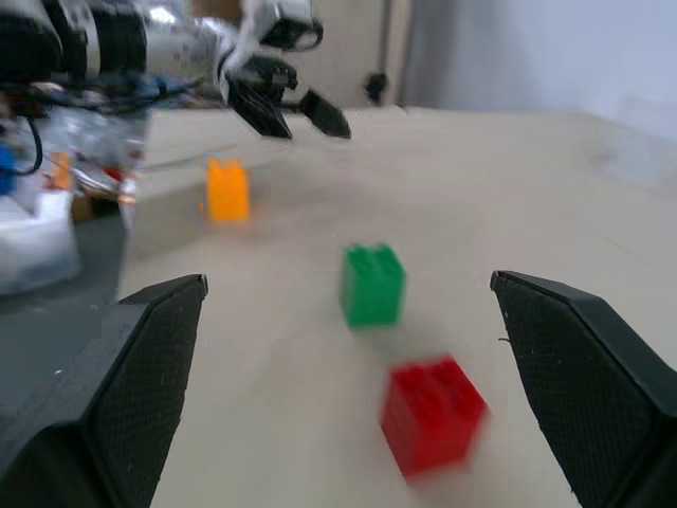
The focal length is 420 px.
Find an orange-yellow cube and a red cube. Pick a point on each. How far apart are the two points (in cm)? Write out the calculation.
Orange-yellow cube: pixel (227, 191), depth ≈ 33.8 cm
Red cube: pixel (432, 415), depth ≈ 15.9 cm
Offset across the image ≈ 16.6 cm
Depth offset = 33.8 - 15.9 = 17.9 cm
Total distance = sqrt(offset across the image^2 + depth offset^2) = sqrt(16.6^2 + 17.9^2) = 24.4 cm
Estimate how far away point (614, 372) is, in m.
0.062
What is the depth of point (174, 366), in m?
0.080
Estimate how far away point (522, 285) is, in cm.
9.1
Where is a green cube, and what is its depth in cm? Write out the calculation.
Location: (372, 284)
Opposite edges: (373, 247), (373, 326)
Size in the image = 326 - 247 = 79 px
Actual size ≈ 4.8 cm
Distance from the camera = focal length * actual size / size in the image = 420 * 4.8 / 79 = 25.5 cm
